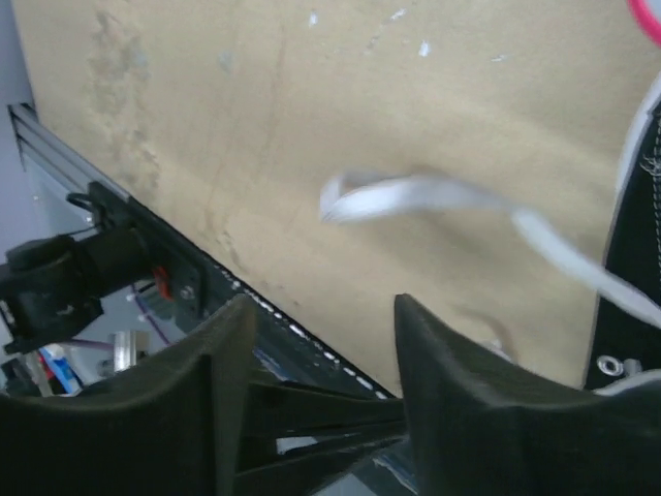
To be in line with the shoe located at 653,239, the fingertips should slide 11.7 centimetres to the right.
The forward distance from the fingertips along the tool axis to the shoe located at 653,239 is 2.2 centimetres.
